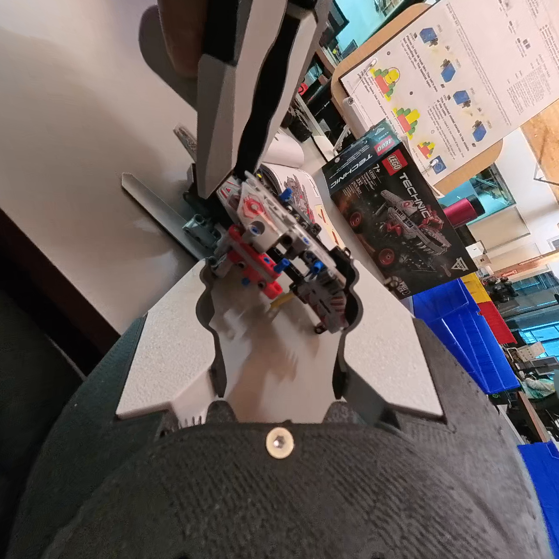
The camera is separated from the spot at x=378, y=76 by 46.6 cm.
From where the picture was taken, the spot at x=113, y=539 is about 3.8 cm away.
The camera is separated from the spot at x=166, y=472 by 4.5 cm.
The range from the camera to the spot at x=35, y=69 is 13.7 cm.
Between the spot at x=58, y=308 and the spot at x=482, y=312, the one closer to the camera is the spot at x=58, y=308.
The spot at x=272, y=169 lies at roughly 29.4 cm from the camera.
